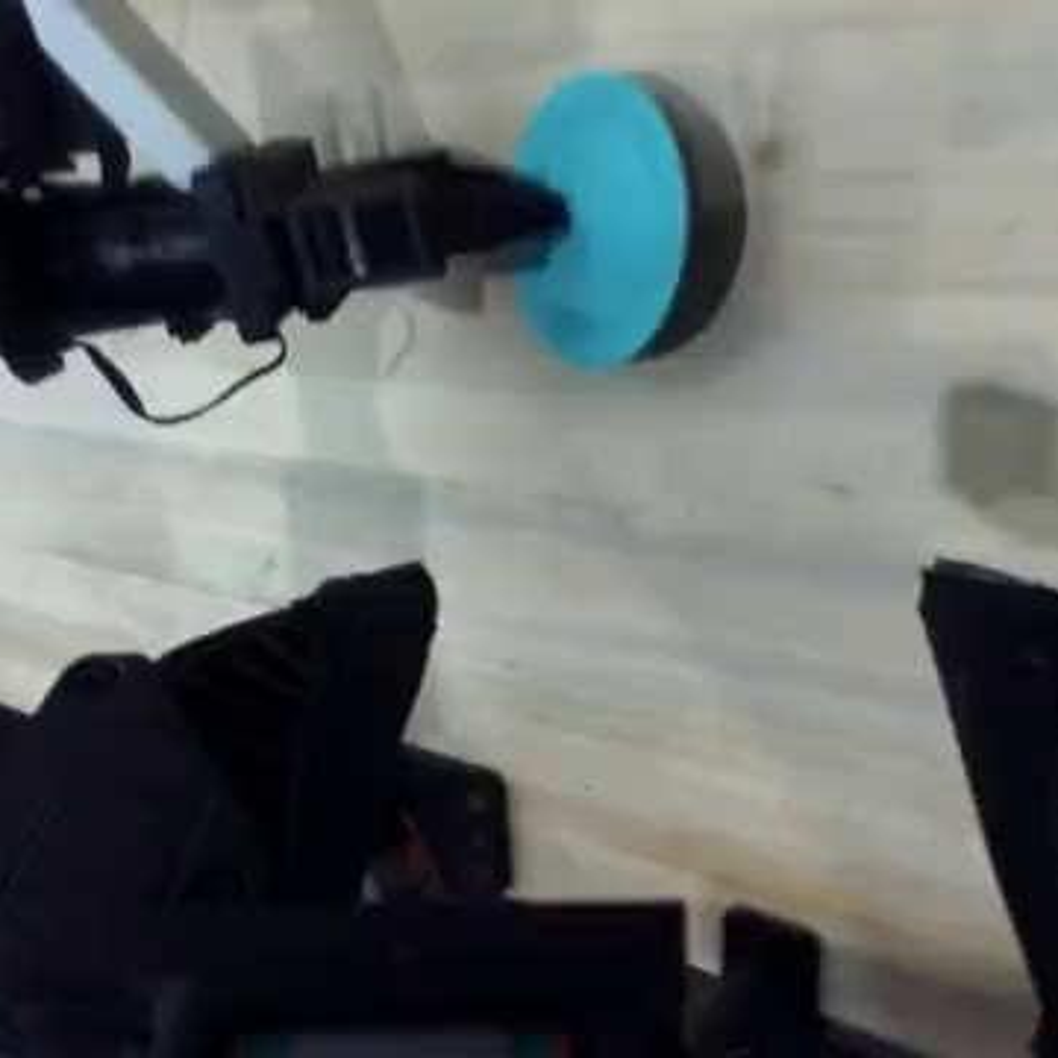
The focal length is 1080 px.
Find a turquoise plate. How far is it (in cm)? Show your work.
Pixel: (595, 216)
Opposite edges: (608, 366), (644, 74)
Size in the image = sqrt((644 - 608)^2 + (366 - 74)^2) = 294 px
Physical size: about 10.9 cm
Depth = focal length * physical size / size in the image = 1080 * 10.9 / 294 = 40.0 cm
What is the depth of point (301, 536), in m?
0.594
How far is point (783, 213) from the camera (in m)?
0.403
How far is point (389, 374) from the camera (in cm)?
53.2
